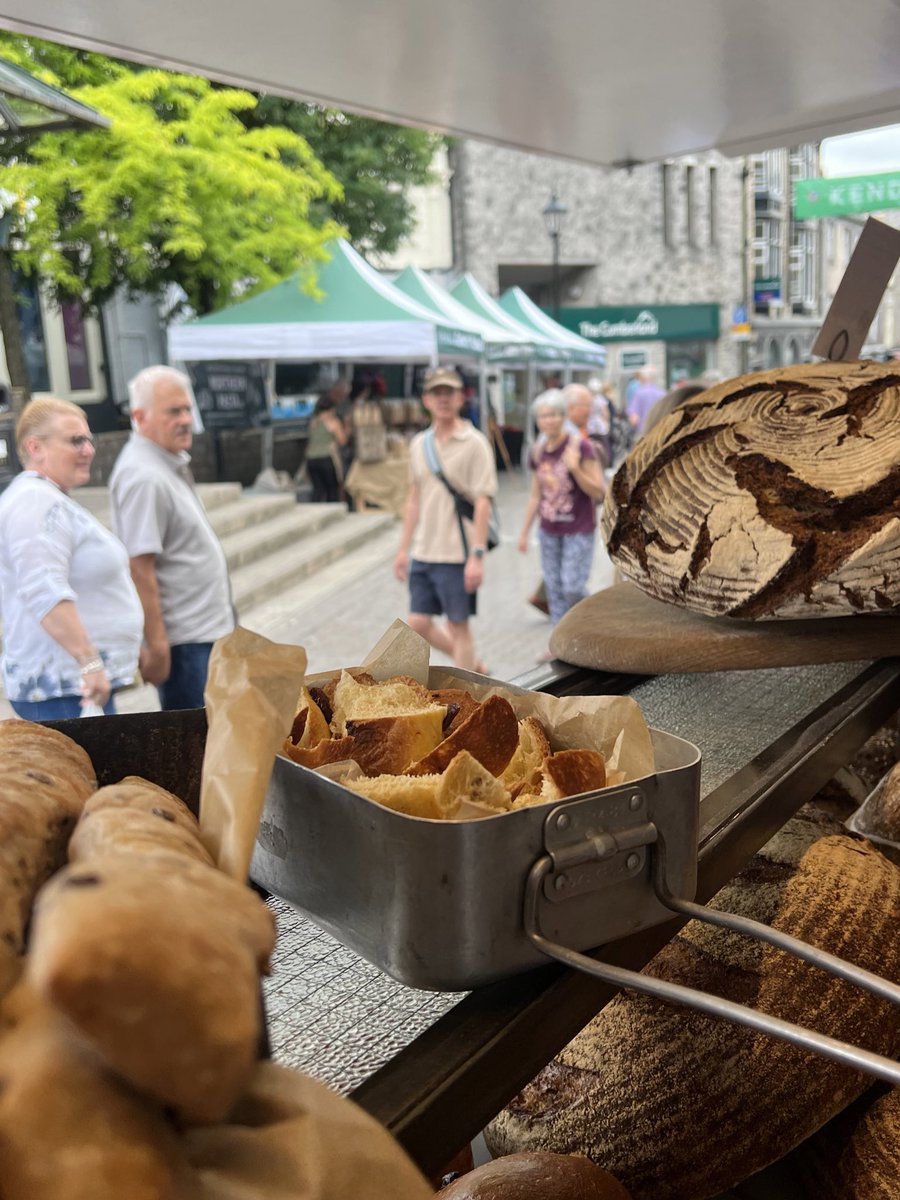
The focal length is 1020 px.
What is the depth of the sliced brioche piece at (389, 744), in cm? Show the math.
Edge pixels: (350, 753), (442, 735)
Real size ≈ 7.8 cm
Apparent size = √((442 - 350)² + (753 - 735)²) = 94 px
Distance from the camera = focal length · real size / apparent size = 1020 · 7.8 / 94 = 84.6 cm
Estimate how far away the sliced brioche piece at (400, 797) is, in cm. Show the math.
Edge pixels: (347, 786), (441, 788)
Real size ≈ 6.7 cm
Apparent size = √((441 - 347)² + (788 - 786)²) = 94 px
Distance from the camera = focal length · real size / apparent size = 1020 · 6.7 / 94 = 72.7 cm
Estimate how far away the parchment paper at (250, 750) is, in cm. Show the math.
Edge pixels: (279, 643), (219, 869)
Real size ≈ 14.3 cm
Apparent size = √((279 - 219)² + (869 - 643)²) = 234 px
Distance from the camera = focal length · real size / apparent size = 1020 · 14.3 / 234 = 62.3 cm
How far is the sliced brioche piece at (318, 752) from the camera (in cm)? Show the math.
Edge pixels: (284, 753), (352, 748)
Real size ≈ 5.5 cm
Apparent size = √((352 - 284)² + (753 - 748)²) = 68 px
Distance from the camera = focal length · real size / apparent size = 1020 · 5.5 / 68 = 82.5 cm
